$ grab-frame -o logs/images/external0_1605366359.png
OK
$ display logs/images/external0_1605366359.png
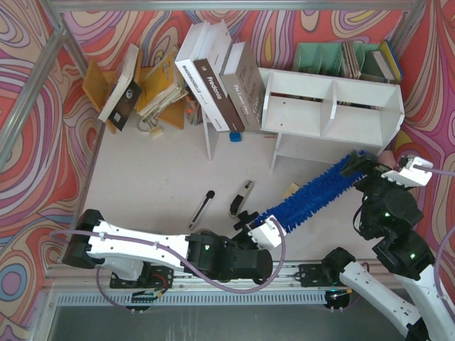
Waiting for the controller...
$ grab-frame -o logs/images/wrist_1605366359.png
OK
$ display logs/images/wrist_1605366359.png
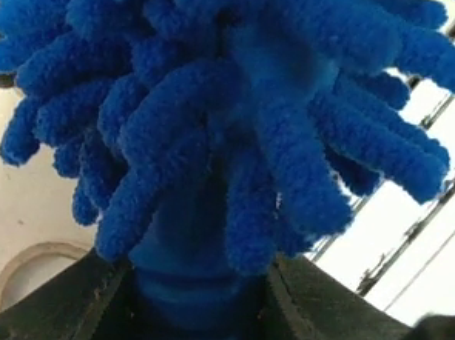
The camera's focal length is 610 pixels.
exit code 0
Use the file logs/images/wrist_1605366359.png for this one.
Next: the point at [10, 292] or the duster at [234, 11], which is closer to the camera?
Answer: the duster at [234, 11]
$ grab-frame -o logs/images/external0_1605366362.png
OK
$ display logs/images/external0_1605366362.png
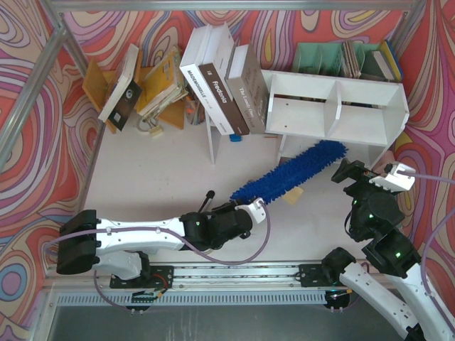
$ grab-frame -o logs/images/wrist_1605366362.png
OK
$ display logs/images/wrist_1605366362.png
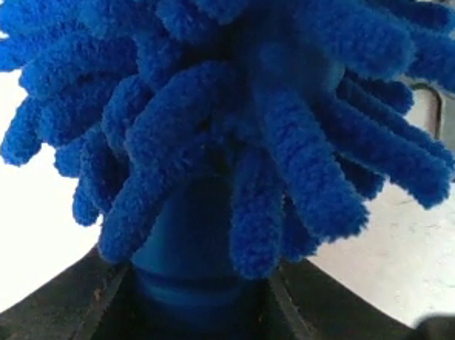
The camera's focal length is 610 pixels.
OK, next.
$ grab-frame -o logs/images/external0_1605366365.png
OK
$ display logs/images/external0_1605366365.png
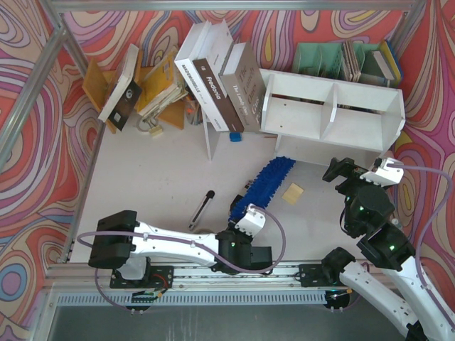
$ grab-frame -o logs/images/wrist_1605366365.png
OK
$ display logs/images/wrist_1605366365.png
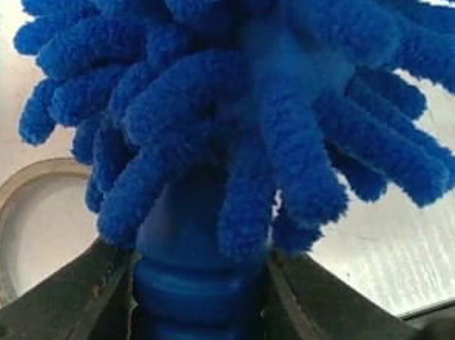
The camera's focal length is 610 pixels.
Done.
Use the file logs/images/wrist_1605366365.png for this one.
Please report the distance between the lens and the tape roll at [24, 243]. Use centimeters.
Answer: 27.3 cm
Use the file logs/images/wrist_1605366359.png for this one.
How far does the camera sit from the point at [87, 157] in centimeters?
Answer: 10.7 cm
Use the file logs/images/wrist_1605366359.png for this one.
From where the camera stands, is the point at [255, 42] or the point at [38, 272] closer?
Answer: the point at [255, 42]
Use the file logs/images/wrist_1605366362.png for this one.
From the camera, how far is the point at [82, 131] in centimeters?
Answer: 10.3 cm
